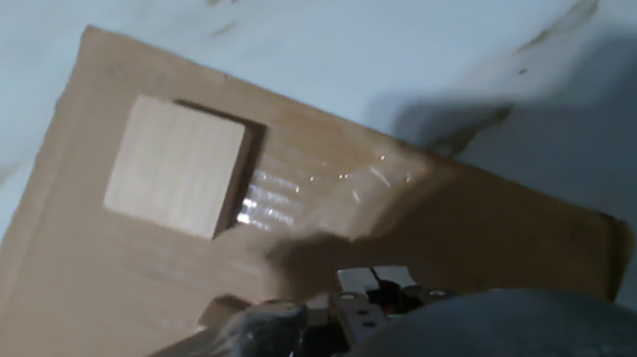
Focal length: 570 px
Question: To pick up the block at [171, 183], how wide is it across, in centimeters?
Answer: 5.1

